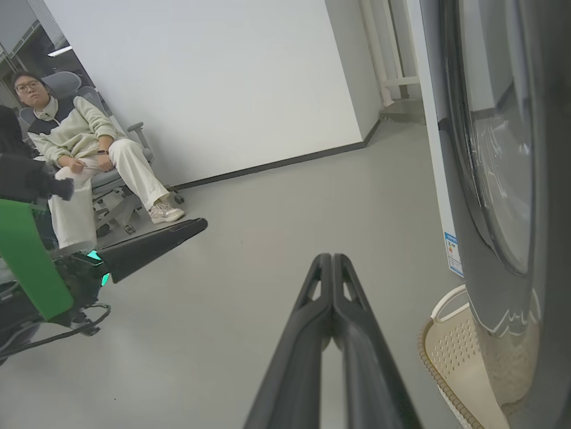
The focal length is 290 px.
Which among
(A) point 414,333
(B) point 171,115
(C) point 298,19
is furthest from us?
(B) point 171,115

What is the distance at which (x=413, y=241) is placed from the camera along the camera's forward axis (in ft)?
2.478

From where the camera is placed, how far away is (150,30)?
1548 millimetres

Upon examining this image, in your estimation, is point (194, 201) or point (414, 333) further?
point (194, 201)

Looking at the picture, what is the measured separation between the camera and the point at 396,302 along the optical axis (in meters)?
0.618

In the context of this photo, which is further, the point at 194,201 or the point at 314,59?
the point at 194,201

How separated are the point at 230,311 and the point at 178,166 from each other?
145.8 cm

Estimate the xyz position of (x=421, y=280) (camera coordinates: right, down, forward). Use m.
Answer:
(0.314, 0.154, 0.636)

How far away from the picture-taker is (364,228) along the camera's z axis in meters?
0.908

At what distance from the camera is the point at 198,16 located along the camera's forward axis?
1.421 metres

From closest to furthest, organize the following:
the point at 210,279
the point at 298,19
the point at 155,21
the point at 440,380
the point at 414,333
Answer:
the point at 440,380
the point at 414,333
the point at 210,279
the point at 298,19
the point at 155,21

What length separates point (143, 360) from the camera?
2.671 ft

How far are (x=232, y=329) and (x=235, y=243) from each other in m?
0.468

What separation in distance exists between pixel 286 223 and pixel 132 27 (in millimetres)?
1344

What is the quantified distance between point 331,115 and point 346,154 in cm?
22.4

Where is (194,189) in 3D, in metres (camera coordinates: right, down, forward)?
(-0.667, -0.179, 2.258)

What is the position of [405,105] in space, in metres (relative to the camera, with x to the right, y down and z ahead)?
(0.680, -0.612, 1.562)

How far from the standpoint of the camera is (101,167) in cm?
172.7

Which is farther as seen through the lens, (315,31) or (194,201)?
(194,201)

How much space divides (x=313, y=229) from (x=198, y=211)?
3.076 ft

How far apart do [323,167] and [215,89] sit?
2.363 ft

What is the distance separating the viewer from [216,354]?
2.344 ft

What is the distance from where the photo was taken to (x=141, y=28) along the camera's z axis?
5.111ft
